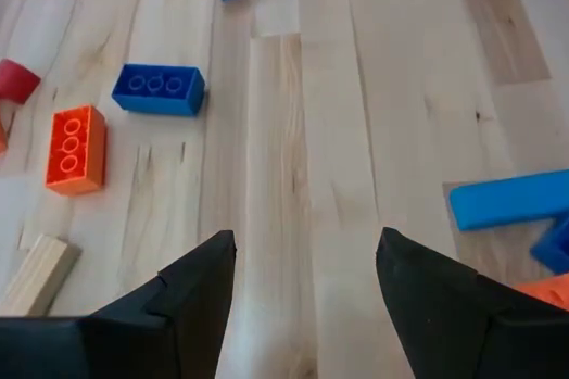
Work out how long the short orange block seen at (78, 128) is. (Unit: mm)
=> 69
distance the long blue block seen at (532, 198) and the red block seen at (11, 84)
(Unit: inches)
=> 15.8
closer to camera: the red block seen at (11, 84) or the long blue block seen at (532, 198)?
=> long blue block
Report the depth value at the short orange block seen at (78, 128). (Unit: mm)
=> 263
